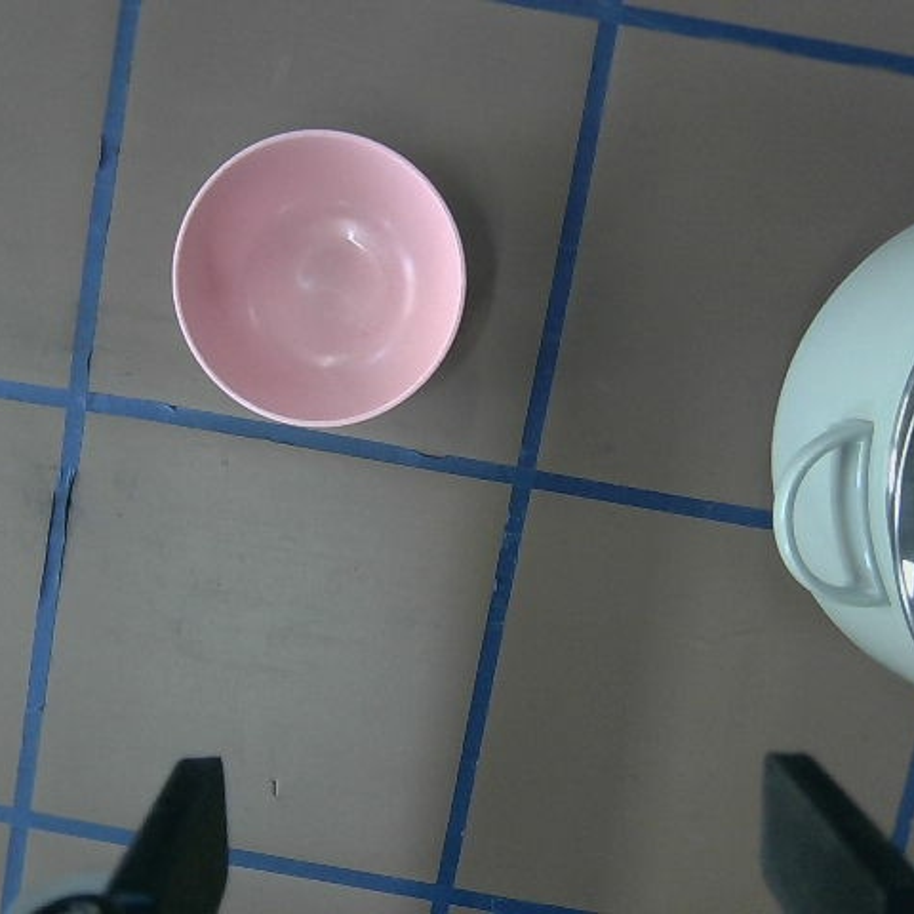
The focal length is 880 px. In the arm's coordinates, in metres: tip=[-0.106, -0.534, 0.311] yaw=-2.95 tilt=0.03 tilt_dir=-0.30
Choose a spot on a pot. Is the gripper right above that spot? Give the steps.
Pot: at (899, 417)
Spot straight below the gripper: (461, 515)
Gap right in the picture: about 0.160 m
Gap up in the picture: about 0.056 m
Picture right, in the arm's axes = (cos(yaw), sin(yaw)) = (cos(-2.95), sin(-2.95)) = (-0.982, -0.190)
Picture up, in the arm's axes = (-sin(yaw), cos(yaw)) = (0.190, -0.982)
Move = gap right * picture right + gap up * picture up = 0.160 * (-0.982, -0.190) + 0.056 * (0.190, -0.982) = (-0.146, -0.085) m
Target = tip + move = (-0.106, -0.534) + (-0.146, -0.085) = (-0.252, -0.619) m
Length of the move = sqrt((-0.146)^2 + (-0.085)^2) = 0.169 m
Lined up (within 0.02 m)? 0.169 >= 0.02, so no
